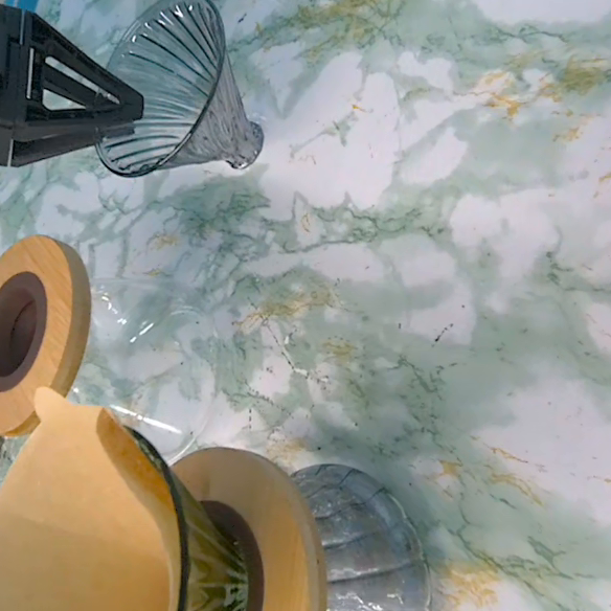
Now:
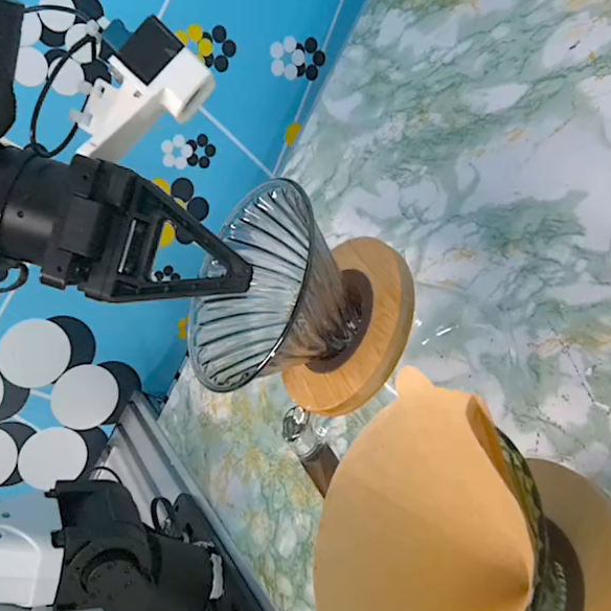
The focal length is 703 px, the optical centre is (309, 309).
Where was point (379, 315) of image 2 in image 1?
[53, 322]
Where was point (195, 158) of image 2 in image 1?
out of view
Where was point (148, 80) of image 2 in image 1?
moved
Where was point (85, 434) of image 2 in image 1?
out of view
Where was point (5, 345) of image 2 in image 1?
out of view
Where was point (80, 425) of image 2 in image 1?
out of view
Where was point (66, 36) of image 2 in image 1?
out of view
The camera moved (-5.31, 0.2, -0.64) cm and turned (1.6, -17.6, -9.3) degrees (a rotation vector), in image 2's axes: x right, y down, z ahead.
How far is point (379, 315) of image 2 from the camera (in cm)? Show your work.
In image 1: (53, 322)
Lens distortion: small
Corrected for the turn = (53, 322) rotated by (-1.6, 17.6, 9.3) degrees = (278, 318)
Parallax in x = 278 - 379 = -101 px
Pixels from centre = 278 - 309 = -31 px
Depth = (focal length · move right - pixels from centre · move ahead) / parallax = (703 · (-5.31) - (-31) · (-0.64)) / (-101) = (-3732.93 - 19.84) / (-101) = -3752.77 / (-101) = 37.2 cm
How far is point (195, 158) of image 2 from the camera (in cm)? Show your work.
In image 1: out of view, so can't triangulate
Estimated depth ≈ 82.2 cm
